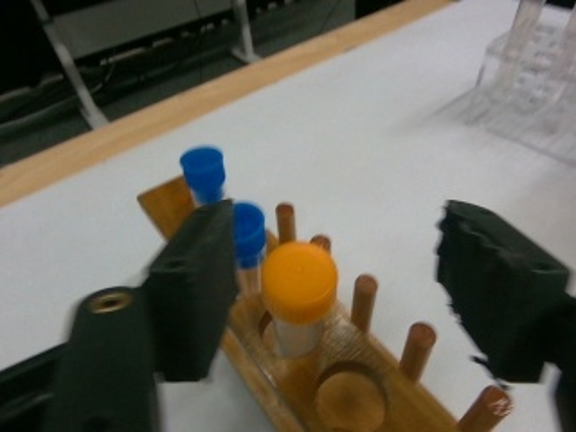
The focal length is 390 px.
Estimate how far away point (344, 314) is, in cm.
14.0
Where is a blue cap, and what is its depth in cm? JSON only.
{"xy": [247, 213], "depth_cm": 11.7}
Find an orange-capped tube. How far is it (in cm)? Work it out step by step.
Location: (297, 278)
Endpoints: (263, 299), (333, 299)
Size in the image = 333 - 263 = 70 px
Real size ~ 1.9 cm
Distance from the camera = focal length * real size / size in the image = 390 * 1.9 / 70 = 10.6 cm
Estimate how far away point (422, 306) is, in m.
0.235
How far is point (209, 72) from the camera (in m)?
1.846
